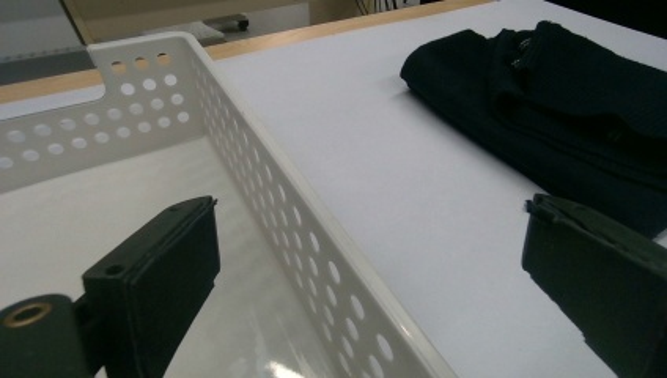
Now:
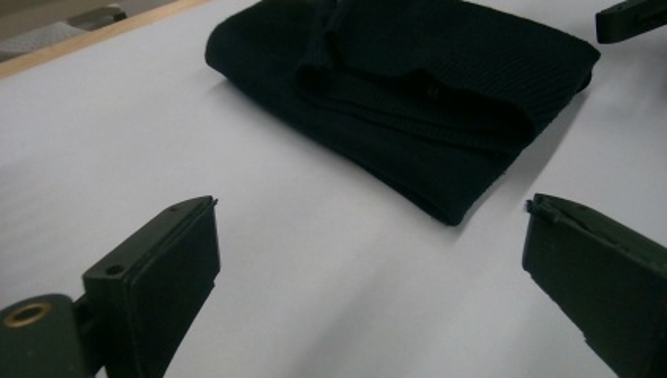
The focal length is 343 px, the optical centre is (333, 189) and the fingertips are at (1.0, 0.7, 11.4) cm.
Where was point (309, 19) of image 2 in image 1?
[489, 55]
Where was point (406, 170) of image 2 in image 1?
[593, 194]
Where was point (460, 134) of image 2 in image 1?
[644, 175]
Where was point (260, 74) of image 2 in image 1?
[456, 92]
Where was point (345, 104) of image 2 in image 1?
[531, 130]
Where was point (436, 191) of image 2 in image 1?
[624, 216]
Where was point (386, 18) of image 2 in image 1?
[568, 65]
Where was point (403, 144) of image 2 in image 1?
[590, 172]
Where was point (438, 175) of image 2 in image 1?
[626, 203]
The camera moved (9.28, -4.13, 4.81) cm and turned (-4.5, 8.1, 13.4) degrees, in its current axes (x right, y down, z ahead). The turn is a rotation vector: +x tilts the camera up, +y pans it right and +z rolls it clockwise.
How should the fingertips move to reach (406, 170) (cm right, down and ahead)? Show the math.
In image 1: (593, 194)
Lens distortion: small
Corrected for the turn = (593, 194) rotated by (4.5, -8.1, -13.4) degrees = (517, 118)
Disparity in x = 517 - 406 = 111 px
Pixels from centre = 517 - 333 = 184 px
Depth = (focal length × move right - pixels from centre × move ahead) / disparity = (343 × 9.28 - 184 × 4.81) / 111 = (3183.04 - 885.04) / 111 = 2298 / 111 = 20.7 cm
Right of the camera = (x - centre x) × depth / focal length = (406 - 333) × 20.7 / 343 = 4.4 cm
Down from the camera = (y - centre y) × depth / focal length = (170 - 189) × 20.7 / 343 = -1.1 cm
From the fingertips = (right, down, depth) - fingertips = (4.4, -1.1, 20.7) - (1.0, 0.7, 11.4) = (3.4, -1.8, 9.3) cm
Between the fingers? no
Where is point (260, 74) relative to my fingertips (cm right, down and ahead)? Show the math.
In image 1: (456, 92)
Lens distortion: small
Corrected for the turn = (456, 92) rotated by (4.5, -8.1, -13.4) degrees = (378, 46)
Disparity in x = 378 - 260 = 118 px
Pixels from centre = 378 - 333 = 45 px
Depth = (focal length × move right - pixels from centre × move ahead) / disparity = (343 × 9.28 - 45 × 4.81) / 118 = (3183.04 - 216.45) / 118 = 2966.59 / 118 = 25.1 cm
Right of the camera = (x - centre x) × depth / focal length = (260 - 333) × 25.1 / 343 = -5.3 cm
Down from the camera = (y - centre y) × depth / focal length = (74 - 189) × 25.1 / 343 = -8.4 cm
From the fingertips = (right, down, depth) - fingertips = (-5.3, -8.4, 25.1) - (1.0, 0.7, 11.4) = (-6.3, -9.1, 13.7) cm
Between the fingers? no
